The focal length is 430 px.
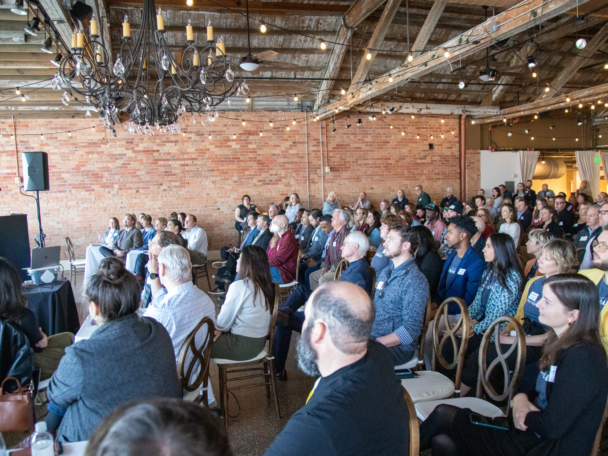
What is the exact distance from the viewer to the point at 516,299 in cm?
290

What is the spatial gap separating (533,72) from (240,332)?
828 centimetres

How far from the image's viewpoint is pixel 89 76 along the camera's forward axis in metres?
3.54

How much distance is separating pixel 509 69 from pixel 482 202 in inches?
131

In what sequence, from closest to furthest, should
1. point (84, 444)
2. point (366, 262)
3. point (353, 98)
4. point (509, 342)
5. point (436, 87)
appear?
1. point (84, 444)
2. point (509, 342)
3. point (366, 262)
4. point (353, 98)
5. point (436, 87)

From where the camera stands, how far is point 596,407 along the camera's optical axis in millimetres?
1523

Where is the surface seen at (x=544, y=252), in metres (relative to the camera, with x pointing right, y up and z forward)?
(1.54, -0.15, 2.72)

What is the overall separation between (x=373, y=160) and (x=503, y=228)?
5955 mm

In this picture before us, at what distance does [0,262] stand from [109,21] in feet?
19.0

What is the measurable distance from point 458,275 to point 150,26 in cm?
328

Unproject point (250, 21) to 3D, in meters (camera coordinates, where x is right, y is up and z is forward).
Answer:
(-0.94, 3.62, 7.51)

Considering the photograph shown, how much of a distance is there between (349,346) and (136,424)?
0.79 metres

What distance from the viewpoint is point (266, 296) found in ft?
9.39

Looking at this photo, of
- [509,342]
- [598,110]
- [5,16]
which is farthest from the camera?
[598,110]

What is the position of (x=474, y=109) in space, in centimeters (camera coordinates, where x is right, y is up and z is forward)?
(452, 315, 1132)

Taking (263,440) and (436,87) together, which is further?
(436,87)

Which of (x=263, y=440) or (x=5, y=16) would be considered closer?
(x=263, y=440)

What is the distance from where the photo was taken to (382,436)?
3.99 feet

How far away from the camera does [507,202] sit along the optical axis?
6253 millimetres

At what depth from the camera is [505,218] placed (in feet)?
19.1

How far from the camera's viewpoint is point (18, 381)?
2220 mm

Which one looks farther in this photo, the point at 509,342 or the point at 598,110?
the point at 598,110

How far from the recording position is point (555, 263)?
266 centimetres
